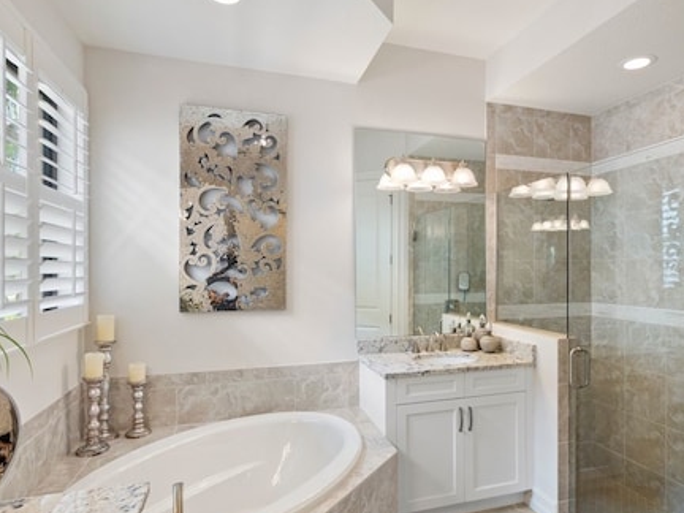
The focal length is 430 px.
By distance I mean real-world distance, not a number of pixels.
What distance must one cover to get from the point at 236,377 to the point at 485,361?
4.81 ft

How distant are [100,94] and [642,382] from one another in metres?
3.39

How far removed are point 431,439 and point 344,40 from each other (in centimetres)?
217

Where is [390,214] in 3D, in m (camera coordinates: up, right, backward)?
(0.27, 0.33, -2.79)

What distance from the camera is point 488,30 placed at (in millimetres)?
2599

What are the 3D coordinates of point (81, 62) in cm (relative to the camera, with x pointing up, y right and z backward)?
(99, -132, -243)

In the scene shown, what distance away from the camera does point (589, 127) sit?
3.07 meters

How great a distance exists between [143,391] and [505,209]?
2.47 metres

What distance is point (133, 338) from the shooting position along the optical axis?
2503 mm

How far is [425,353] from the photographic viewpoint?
2.74 m

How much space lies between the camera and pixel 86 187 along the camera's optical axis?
2.39 m

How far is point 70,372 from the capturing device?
2246mm

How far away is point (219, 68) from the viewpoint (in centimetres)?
263

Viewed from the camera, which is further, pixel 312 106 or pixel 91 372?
pixel 312 106

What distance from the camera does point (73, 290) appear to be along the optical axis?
2171 millimetres

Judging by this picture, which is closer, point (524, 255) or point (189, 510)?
point (189, 510)

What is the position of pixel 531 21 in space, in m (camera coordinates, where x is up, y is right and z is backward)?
(1.38, 1.12, -2.45)

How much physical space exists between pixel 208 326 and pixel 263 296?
35 cm

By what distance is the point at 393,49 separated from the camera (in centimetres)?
282

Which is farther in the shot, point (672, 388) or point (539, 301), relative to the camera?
point (539, 301)

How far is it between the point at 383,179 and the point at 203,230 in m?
1.13
